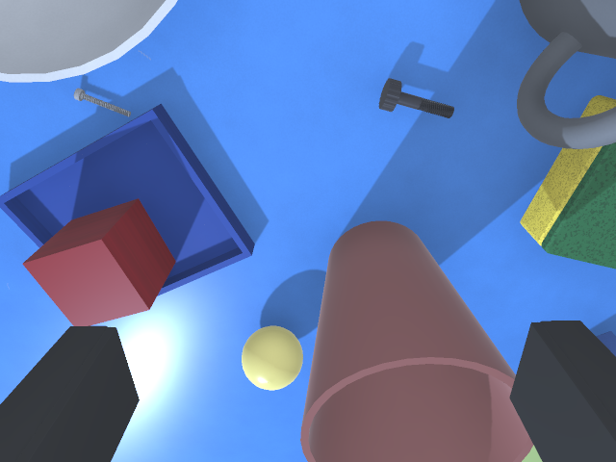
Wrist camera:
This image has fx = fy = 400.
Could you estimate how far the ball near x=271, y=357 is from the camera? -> It's 24.3 cm away.
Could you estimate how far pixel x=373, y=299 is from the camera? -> It's 16.2 cm away.
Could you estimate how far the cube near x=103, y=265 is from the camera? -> It's 19.4 cm away.
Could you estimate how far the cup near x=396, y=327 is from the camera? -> It's 14.2 cm away.
